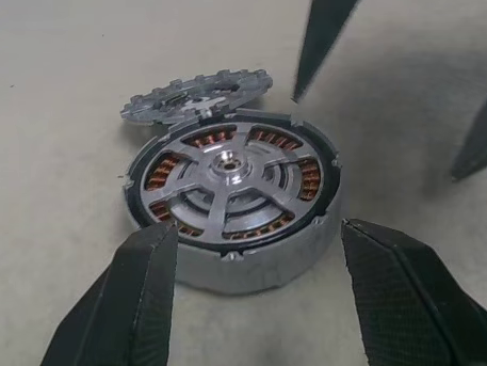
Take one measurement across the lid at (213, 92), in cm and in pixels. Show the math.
True size ~ 9.2 cm
Opposite edges: (121, 115), (271, 78)
Size in the image = sqrt((271 - 121)**2 + (115 - 78)**2) = 154 px
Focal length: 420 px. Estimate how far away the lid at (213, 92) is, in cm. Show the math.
Depth = focal length * true size / size in the image = 420 * 9.2 / 154 = 25.1 cm
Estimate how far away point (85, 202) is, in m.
0.23
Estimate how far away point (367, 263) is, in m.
0.09
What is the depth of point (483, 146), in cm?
14.5
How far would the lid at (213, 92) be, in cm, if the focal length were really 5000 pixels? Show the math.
Depth = focal length * true size / size in the image = 5000 * 9.2 / 154 = 298.7 cm
